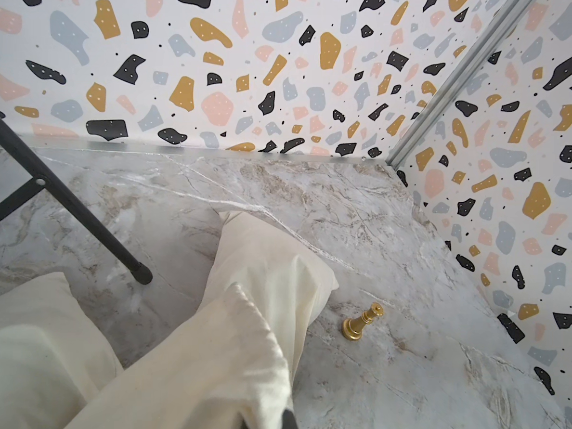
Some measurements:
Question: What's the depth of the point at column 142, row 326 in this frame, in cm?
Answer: 34.1 centimetres

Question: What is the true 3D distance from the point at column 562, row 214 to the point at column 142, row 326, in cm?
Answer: 72.2 centimetres

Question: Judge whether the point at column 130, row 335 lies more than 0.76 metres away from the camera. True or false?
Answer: False

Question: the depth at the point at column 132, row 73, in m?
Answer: 0.471 metres

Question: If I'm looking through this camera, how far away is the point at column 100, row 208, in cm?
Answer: 41.4 centimetres

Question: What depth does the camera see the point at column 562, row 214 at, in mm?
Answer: 616 millimetres

